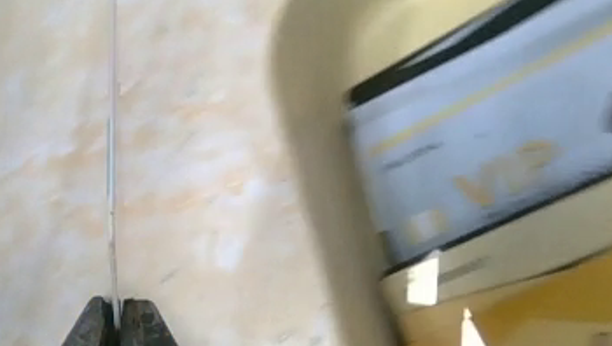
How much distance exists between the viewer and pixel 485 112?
0.229m

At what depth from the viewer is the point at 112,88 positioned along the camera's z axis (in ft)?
1.151

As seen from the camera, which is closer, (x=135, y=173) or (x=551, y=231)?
(x=551, y=231)

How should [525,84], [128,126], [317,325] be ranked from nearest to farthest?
[525,84] < [317,325] < [128,126]

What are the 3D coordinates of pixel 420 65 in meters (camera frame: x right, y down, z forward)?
(0.034, -0.033, 0.251)

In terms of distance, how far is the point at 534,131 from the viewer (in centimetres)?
22.0

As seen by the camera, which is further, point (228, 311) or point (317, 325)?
point (228, 311)

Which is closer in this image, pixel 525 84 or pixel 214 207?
pixel 525 84

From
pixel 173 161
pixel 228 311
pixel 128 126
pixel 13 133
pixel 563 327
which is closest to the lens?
pixel 563 327

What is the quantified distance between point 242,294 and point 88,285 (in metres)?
0.087

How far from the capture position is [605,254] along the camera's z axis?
0.200m

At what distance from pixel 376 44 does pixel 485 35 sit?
4.0 cm

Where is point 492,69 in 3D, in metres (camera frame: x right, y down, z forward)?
(0.051, -0.029, 0.233)

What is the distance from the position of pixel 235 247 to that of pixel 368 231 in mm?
63

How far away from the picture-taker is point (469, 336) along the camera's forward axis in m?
0.213

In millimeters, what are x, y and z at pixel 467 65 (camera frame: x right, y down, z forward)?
(46, -31, 238)

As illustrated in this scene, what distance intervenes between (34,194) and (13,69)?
8.4 cm

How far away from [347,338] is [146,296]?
0.124 m

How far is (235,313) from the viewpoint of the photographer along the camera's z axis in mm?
280

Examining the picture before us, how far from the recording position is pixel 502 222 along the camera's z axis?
8.43 inches

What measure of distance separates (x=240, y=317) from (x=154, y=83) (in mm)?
118

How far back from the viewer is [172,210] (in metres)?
0.311

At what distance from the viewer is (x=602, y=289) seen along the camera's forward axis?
7.87 inches
